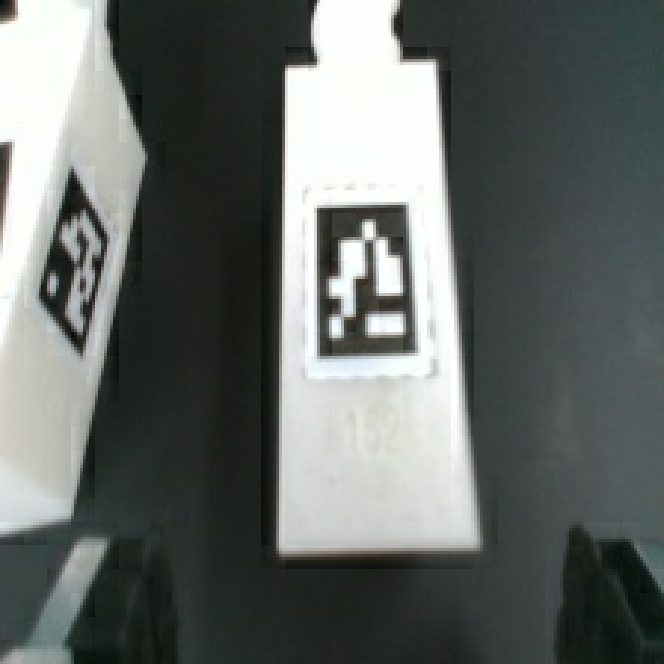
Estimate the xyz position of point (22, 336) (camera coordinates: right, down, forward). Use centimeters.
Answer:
(-6.6, 0.1, 9.9)

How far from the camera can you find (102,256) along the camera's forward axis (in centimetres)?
12.6

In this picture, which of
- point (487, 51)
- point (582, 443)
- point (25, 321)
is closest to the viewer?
point (25, 321)

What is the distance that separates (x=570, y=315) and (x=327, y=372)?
7.9 centimetres

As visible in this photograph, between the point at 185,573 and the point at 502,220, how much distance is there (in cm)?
10.3

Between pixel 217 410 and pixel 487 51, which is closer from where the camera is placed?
pixel 217 410

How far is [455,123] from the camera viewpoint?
148 millimetres

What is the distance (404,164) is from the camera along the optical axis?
103 mm

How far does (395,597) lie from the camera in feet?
0.369

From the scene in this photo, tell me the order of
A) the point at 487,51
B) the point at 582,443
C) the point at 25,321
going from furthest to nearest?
the point at 487,51 > the point at 582,443 > the point at 25,321

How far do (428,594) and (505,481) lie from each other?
0.086ft

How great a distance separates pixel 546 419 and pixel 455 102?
0.207 feet

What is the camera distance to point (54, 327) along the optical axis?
0.109 metres

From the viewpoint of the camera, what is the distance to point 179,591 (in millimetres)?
114

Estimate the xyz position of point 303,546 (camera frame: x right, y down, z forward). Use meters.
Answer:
(-0.006, 0.022, 0.083)

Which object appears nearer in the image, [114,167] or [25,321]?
[25,321]

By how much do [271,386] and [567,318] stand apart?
0.272 ft

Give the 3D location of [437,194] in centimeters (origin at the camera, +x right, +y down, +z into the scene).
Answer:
(2.2, -1.6, 10.1)

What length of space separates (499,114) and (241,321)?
0.089 m

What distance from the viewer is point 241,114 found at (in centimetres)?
15.1

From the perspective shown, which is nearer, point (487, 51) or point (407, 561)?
point (407, 561)

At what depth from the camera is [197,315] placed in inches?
5.23

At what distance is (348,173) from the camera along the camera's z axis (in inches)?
4.05
